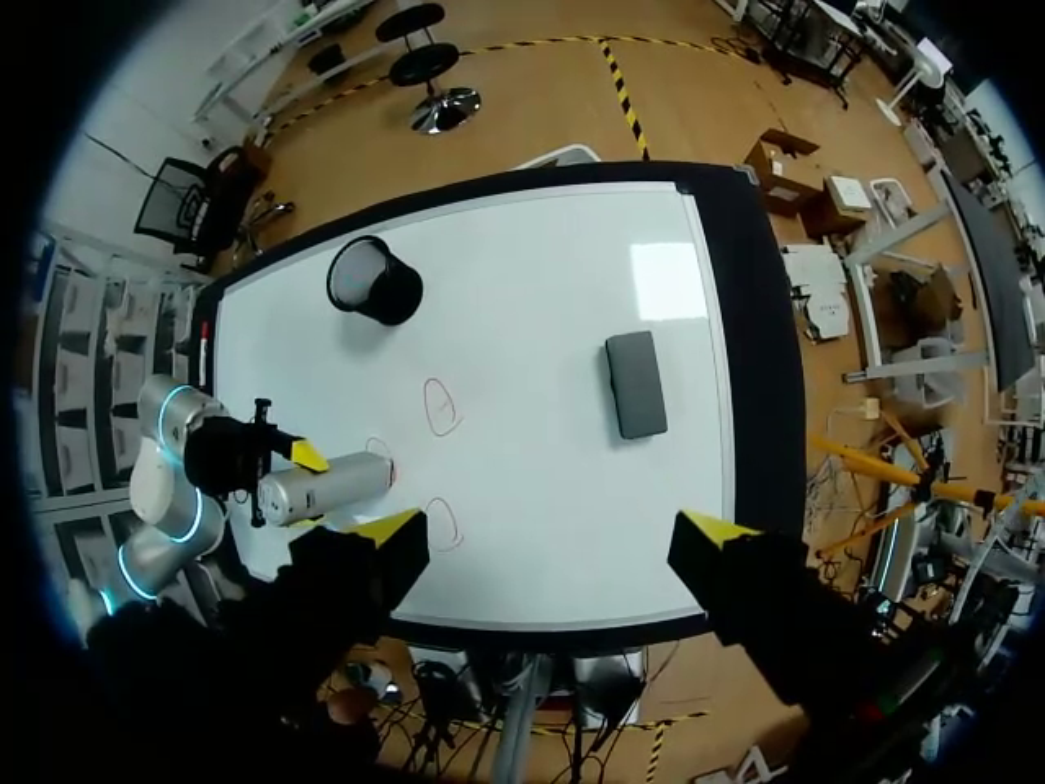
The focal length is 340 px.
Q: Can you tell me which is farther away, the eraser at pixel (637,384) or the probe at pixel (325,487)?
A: The eraser
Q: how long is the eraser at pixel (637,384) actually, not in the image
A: About 10.9 cm
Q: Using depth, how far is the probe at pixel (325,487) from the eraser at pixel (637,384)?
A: About 33.1 cm
